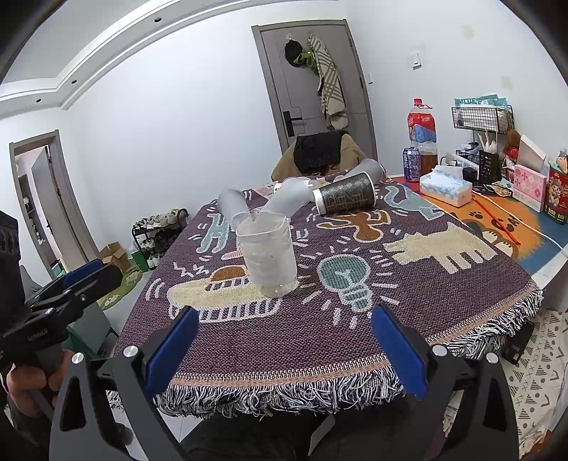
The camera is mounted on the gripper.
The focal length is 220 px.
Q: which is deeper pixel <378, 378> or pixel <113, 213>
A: pixel <113, 213>
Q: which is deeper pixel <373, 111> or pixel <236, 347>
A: pixel <373, 111>
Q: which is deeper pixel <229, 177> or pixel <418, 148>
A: pixel <229, 177>
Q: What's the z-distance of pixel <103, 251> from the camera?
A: 6.9 feet
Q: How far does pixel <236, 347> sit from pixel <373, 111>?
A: 7.0 feet
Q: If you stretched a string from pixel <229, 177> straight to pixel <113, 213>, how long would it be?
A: 5.1 feet
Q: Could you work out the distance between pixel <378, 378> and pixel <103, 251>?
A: 10.2 feet
